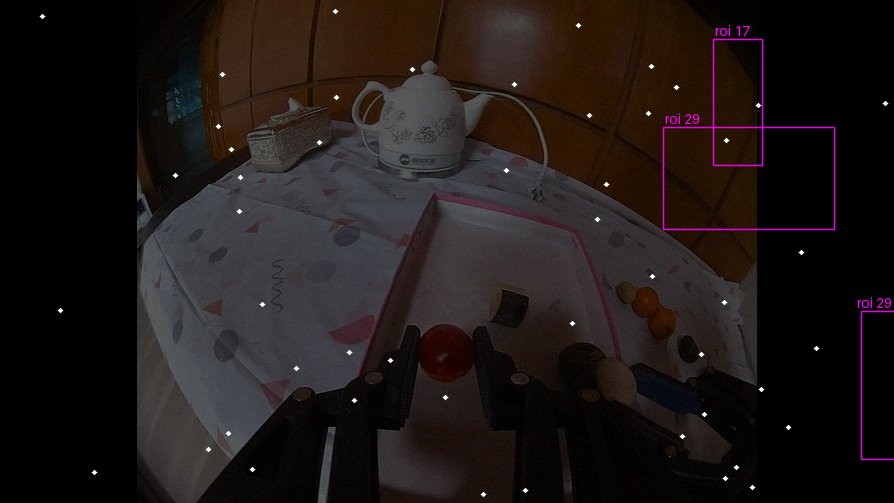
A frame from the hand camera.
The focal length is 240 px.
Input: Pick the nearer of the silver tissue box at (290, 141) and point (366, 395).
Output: point (366, 395)
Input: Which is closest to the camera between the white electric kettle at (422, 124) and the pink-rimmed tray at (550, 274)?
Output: the pink-rimmed tray
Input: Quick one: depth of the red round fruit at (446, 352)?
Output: 4.2 inches
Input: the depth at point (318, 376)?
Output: 5.4 inches
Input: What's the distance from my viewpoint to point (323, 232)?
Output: 9.6 inches
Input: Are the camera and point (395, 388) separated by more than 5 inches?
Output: nope
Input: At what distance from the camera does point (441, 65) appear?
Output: 14.2 inches
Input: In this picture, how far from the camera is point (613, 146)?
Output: 13.9 inches
